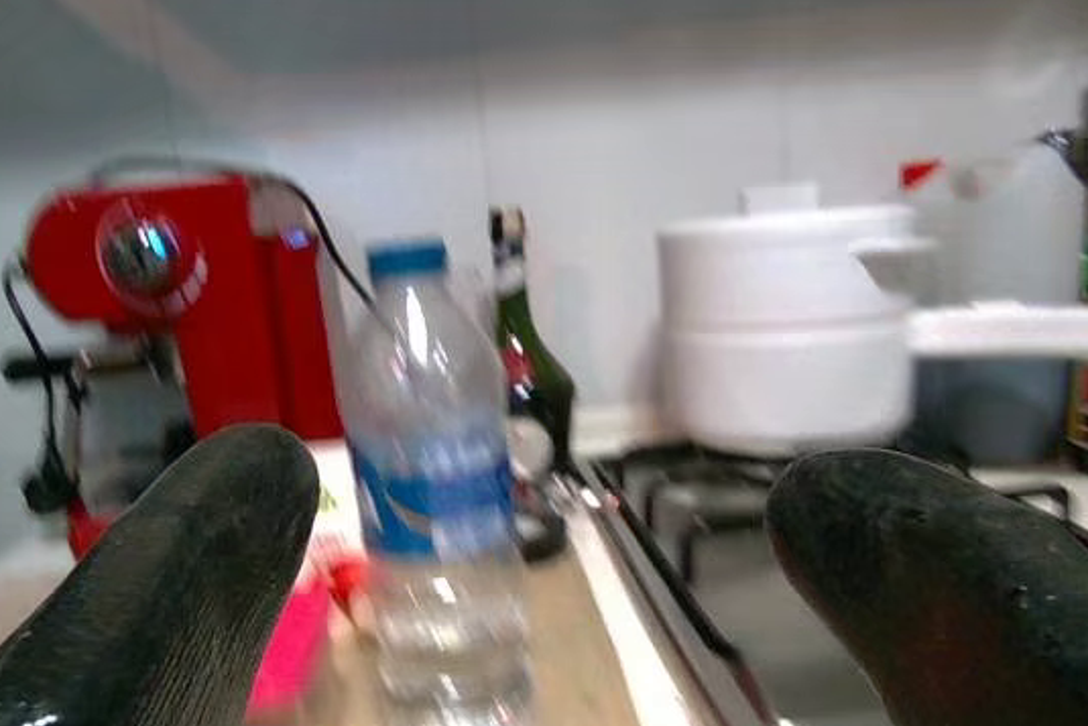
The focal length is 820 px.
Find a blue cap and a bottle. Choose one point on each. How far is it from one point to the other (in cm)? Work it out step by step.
Blue cap: at (393, 259), depth ≈ 29.3 cm
Bottle: at (424, 389), depth ≈ 28.1 cm
Gap across the image ≈ 4.8 cm
Depth gap = 29.3 - 28.1 = 1.2 cm
Distance = √(gap across the image² + depth gap²) = √(4.8² + 1.2²) = 4.9 cm
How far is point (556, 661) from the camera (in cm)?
41.7
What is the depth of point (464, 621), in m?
0.30
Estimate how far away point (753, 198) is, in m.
0.63
